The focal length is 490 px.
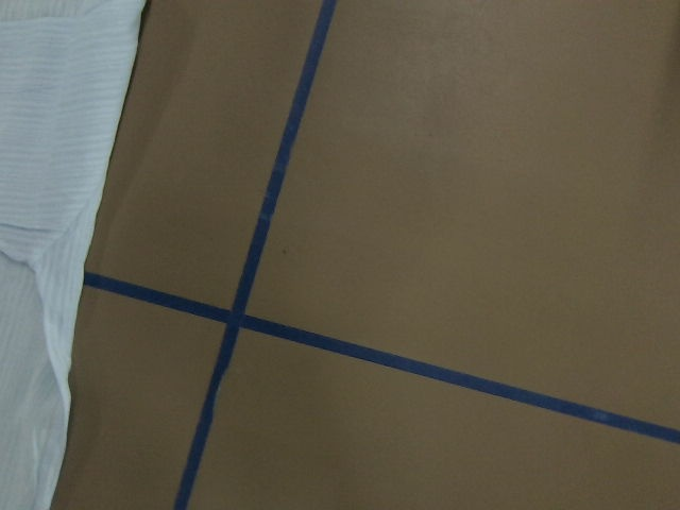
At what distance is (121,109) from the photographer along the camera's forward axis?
1.180 ft

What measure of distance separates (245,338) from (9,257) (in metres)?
0.180

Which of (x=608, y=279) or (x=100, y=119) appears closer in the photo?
(x=100, y=119)

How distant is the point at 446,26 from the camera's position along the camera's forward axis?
1.201 feet

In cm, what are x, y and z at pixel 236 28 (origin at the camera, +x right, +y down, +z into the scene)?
(-7.8, -16.7, 36.3)

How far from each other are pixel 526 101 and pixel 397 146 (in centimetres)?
10.2

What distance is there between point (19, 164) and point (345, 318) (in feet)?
0.856

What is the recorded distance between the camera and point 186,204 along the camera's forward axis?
1.182 ft

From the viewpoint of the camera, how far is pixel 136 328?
0.358 metres

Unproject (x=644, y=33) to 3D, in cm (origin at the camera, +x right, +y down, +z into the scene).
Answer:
(22.9, -16.6, 36.9)

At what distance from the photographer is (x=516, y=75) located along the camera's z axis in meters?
0.367

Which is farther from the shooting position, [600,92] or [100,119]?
[600,92]

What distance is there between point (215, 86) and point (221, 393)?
226 millimetres

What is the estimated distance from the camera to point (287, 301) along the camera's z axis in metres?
0.361

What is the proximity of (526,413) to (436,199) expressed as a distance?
0.173m

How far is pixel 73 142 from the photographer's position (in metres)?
0.348

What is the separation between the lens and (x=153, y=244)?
359 millimetres

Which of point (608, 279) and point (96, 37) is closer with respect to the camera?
point (96, 37)

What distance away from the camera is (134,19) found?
33.9 cm

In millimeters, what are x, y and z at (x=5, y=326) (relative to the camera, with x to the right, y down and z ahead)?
(-242, 53, 353)

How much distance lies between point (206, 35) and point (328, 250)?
0.182 metres
